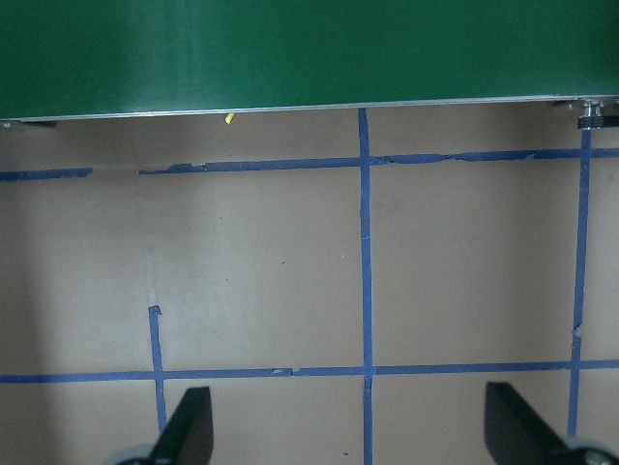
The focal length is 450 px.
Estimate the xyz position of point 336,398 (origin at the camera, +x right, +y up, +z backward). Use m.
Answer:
(0.027, -0.197, -0.530)

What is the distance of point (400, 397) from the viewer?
528 millimetres

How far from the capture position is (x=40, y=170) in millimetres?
500

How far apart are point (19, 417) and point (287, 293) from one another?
36.5 cm

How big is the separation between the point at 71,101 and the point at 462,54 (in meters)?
0.36

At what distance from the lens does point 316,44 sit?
0.41 metres

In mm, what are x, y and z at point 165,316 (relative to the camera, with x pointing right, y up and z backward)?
(-172, -98, -521)

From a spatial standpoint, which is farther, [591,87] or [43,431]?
[43,431]

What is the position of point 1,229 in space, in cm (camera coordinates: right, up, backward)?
(-35.7, 0.3, -51.0)

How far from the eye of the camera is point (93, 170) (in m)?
0.50

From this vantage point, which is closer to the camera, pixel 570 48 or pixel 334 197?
pixel 570 48

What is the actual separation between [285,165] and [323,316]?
17.8 cm

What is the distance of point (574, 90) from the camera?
15.96 inches

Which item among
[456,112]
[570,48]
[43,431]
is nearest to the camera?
[570,48]

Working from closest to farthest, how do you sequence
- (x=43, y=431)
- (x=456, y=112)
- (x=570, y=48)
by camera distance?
(x=570, y=48) → (x=456, y=112) → (x=43, y=431)

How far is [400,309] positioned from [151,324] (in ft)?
0.95

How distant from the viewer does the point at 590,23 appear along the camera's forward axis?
39.9 centimetres

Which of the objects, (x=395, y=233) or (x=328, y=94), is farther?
(x=395, y=233)

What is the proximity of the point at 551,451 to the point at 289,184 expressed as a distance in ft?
1.35

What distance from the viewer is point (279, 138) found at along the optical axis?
490 millimetres

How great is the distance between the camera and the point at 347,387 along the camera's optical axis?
1.731ft

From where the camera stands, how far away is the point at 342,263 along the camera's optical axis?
0.51 meters

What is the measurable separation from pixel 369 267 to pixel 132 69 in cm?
31.4
